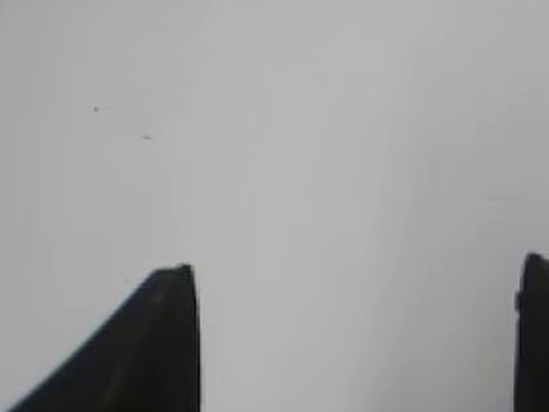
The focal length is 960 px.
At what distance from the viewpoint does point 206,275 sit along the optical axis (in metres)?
0.387

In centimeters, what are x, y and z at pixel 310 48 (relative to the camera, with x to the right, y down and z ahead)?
(1.7, -7.3, 44.0)

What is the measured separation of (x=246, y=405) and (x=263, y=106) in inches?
5.26

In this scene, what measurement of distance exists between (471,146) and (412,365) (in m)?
0.101

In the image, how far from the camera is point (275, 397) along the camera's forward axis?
35.8 cm

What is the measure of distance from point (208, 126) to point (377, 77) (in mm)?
78

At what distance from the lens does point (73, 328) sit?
0.381m

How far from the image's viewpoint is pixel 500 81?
0.420m

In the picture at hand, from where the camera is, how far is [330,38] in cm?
44.2

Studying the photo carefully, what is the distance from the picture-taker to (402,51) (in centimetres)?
43.3

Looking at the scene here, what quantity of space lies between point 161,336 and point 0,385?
0.290 meters

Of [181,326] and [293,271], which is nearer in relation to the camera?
[181,326]

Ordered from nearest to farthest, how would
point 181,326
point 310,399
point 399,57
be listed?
1. point 181,326
2. point 310,399
3. point 399,57

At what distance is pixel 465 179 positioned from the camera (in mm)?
396

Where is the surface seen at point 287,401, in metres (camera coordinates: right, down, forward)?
(0.005, 0.070, 0.357)

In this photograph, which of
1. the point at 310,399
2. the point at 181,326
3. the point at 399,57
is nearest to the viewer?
the point at 181,326

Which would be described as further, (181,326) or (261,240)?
(261,240)

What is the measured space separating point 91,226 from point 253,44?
0.113m

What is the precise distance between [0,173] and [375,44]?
173 millimetres

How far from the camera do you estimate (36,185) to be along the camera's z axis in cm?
41.6

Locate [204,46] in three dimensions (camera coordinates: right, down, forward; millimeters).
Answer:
(-32, -74, 446)

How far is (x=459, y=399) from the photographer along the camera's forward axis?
0.350 metres

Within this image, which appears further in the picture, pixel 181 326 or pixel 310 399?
pixel 310 399
